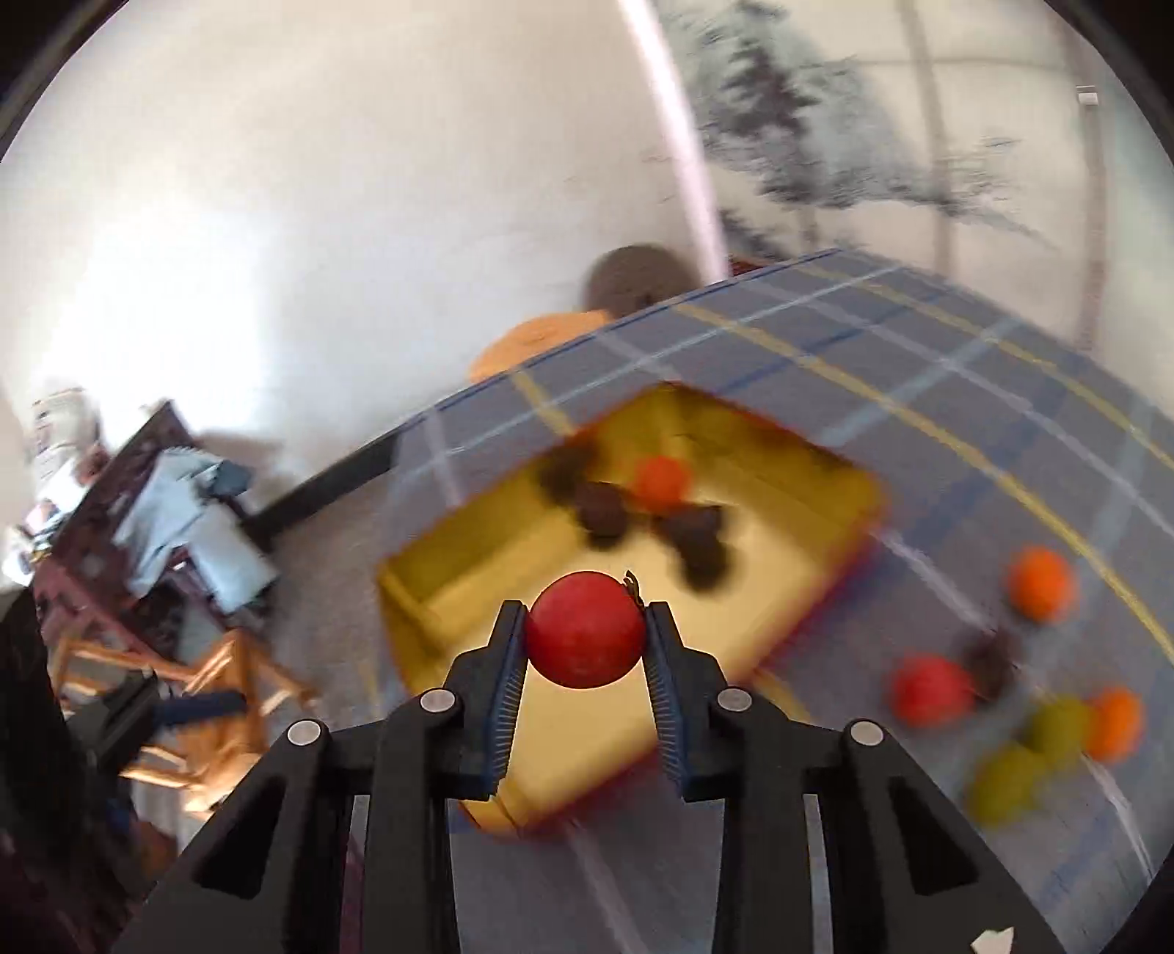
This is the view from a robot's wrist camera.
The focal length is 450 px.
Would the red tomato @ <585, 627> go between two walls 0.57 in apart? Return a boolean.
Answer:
false
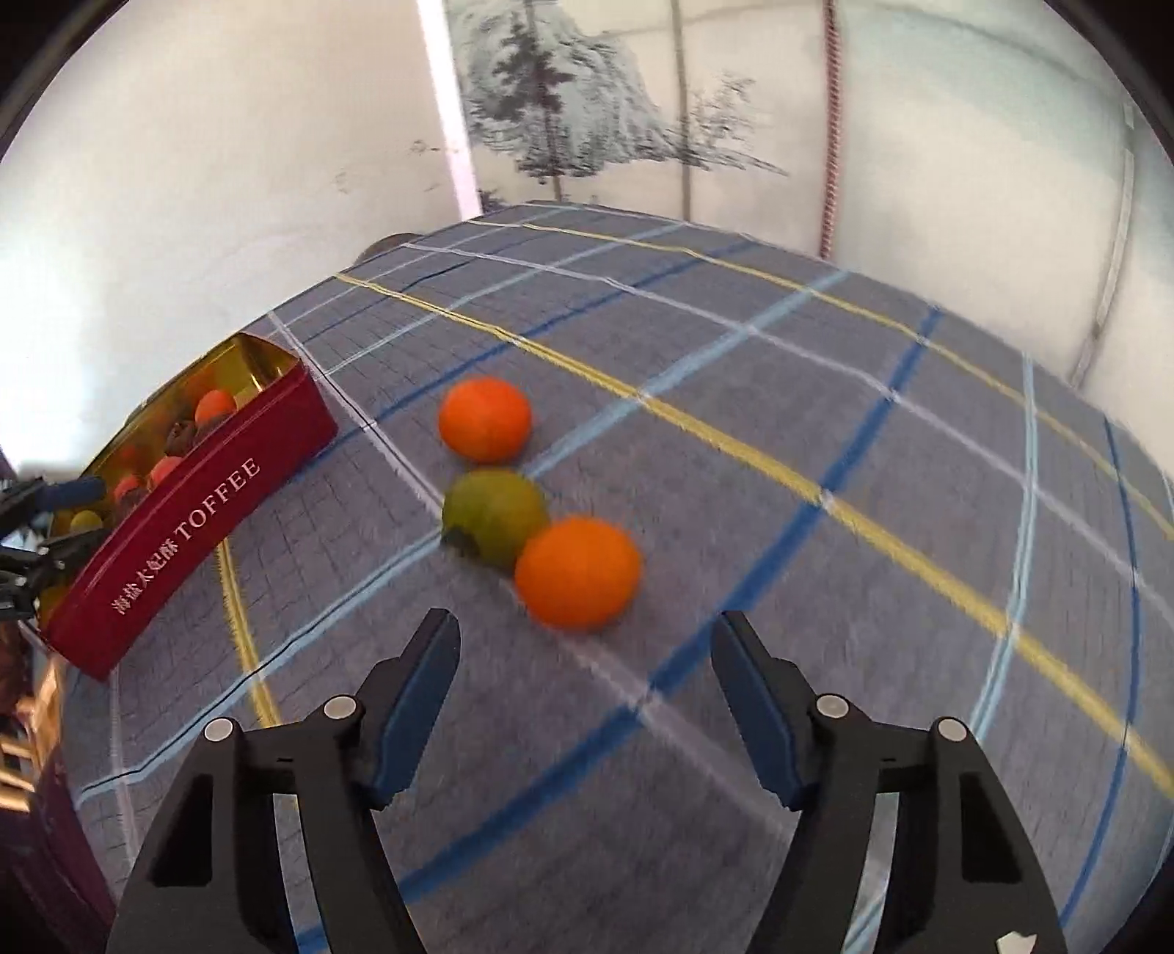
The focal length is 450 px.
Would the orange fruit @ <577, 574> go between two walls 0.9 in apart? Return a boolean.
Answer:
false
